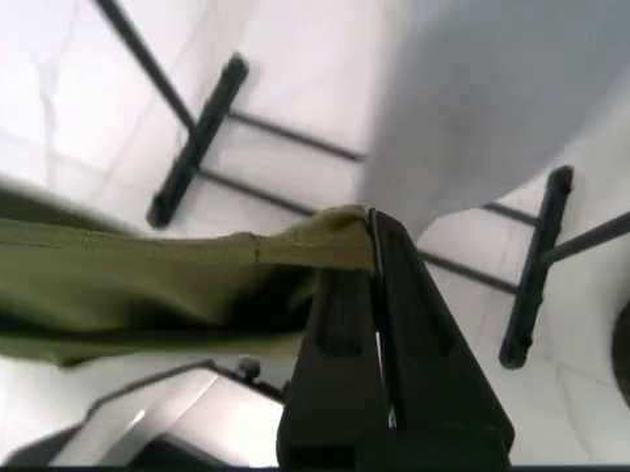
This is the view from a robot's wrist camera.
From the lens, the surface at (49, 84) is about 956 mm away.
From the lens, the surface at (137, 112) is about 923 mm away.
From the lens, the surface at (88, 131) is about 918 mm away.
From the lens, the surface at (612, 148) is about 825 mm away.
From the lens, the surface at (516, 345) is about 710 mm away.
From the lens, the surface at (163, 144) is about 898 mm away.
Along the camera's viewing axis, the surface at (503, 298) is 770 mm out.
